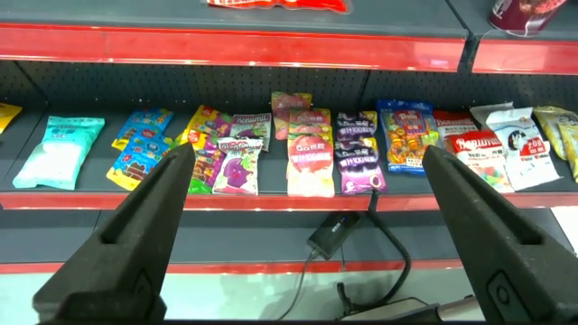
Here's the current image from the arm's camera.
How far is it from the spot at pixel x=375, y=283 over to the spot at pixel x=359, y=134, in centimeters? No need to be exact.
~60 cm
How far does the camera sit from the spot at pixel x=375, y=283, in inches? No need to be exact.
~42 in
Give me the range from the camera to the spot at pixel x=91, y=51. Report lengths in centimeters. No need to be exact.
~36 cm
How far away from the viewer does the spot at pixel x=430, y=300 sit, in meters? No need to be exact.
~1.06 m
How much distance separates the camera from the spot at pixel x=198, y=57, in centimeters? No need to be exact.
~37 cm
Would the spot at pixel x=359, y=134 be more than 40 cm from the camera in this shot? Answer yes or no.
yes
